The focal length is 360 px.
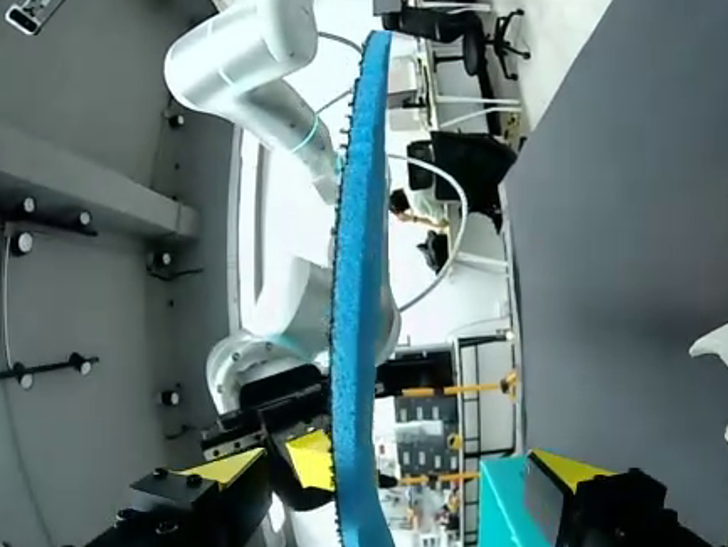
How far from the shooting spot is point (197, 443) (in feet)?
9.483

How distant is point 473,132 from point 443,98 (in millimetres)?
617

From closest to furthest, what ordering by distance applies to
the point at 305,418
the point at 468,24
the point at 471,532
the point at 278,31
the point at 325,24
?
the point at 305,418 → the point at 278,31 → the point at 468,24 → the point at 471,532 → the point at 325,24

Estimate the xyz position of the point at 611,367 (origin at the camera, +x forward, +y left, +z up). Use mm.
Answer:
(396, -344, -122)

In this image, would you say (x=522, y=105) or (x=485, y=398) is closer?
(x=522, y=105)

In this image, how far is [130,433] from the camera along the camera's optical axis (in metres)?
2.212

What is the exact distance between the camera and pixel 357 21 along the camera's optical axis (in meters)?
3.627

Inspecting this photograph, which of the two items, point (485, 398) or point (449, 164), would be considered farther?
point (485, 398)

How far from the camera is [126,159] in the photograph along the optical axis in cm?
249.9

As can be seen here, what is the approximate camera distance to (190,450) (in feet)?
9.424

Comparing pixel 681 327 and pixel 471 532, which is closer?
pixel 681 327

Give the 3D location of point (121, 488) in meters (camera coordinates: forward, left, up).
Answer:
(1.890, 1.945, -1.541)

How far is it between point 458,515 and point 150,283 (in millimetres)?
3433

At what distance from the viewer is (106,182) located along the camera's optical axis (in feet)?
6.227

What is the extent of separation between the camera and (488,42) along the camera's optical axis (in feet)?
7.871

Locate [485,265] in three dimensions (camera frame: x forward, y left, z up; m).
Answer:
(3.080, -1.085, 0.092)

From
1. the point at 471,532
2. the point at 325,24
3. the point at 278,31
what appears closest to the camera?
the point at 278,31

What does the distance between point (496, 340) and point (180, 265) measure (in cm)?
304.5

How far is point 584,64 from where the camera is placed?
0.385 m

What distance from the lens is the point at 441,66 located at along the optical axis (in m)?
3.394

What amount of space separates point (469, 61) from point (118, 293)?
3.365 metres

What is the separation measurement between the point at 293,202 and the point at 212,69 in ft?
10.817

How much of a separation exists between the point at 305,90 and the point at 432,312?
281.1 cm
